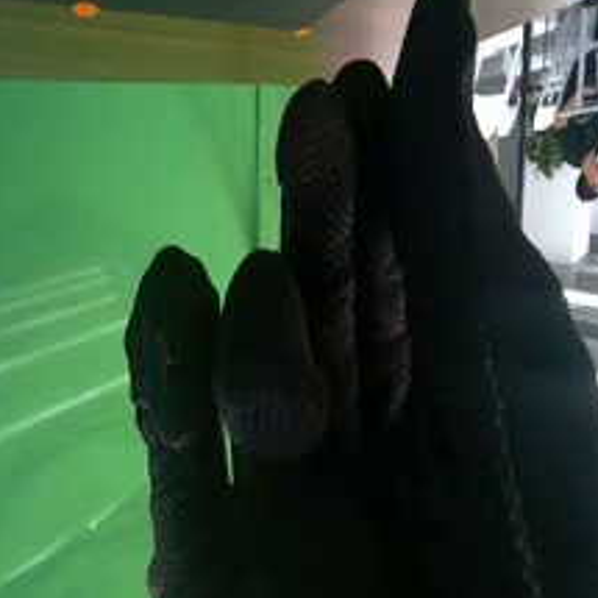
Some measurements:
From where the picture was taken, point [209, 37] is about 24.8 centimeters away.
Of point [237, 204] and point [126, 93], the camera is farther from point [237, 204].
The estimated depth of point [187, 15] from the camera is 21.3 centimeters.
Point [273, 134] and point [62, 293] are 72.0 centimeters apart.
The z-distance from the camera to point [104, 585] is 101.8 centimeters.
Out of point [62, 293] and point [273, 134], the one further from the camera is point [273, 134].
